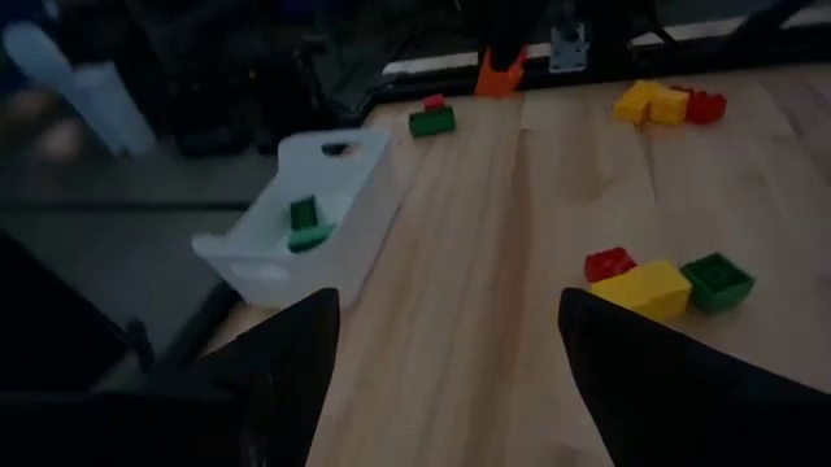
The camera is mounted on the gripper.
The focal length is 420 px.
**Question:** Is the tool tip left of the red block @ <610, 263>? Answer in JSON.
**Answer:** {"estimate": true}

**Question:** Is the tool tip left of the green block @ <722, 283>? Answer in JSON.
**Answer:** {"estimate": true}

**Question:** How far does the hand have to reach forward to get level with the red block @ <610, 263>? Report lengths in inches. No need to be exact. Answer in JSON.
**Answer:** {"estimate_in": 8}

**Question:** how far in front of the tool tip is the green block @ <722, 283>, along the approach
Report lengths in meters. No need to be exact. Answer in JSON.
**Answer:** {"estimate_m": 0.17}

